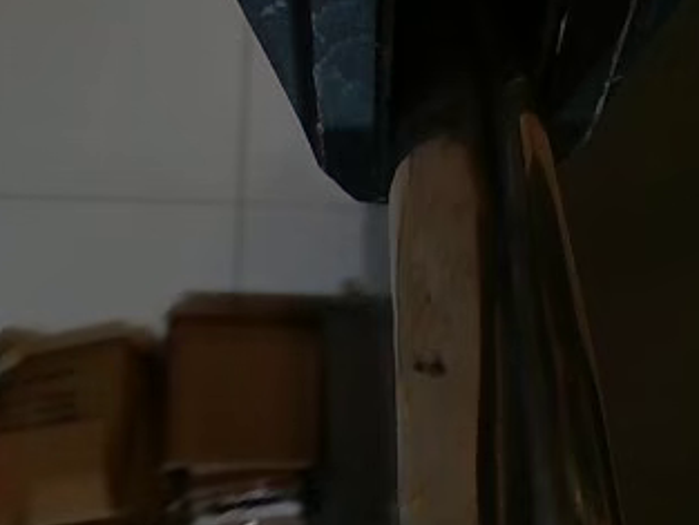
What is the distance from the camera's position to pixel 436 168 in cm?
7.3

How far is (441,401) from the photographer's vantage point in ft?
0.223

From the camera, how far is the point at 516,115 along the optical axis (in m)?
0.074

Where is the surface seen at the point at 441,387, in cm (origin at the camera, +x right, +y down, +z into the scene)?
(0.7, 1.0, 6.8)

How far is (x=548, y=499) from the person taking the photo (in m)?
0.064

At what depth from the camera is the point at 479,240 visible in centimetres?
6.9

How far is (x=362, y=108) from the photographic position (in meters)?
0.076

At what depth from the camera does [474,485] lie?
2.57 inches

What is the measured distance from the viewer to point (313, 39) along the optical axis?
0.229ft

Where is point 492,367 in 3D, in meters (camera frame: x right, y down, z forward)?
(0.011, 0.008, 0.067)

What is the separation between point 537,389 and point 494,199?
1.5cm

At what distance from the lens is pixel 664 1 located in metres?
0.073

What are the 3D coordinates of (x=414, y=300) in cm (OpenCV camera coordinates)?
(0.5, 0.3, 7.2)
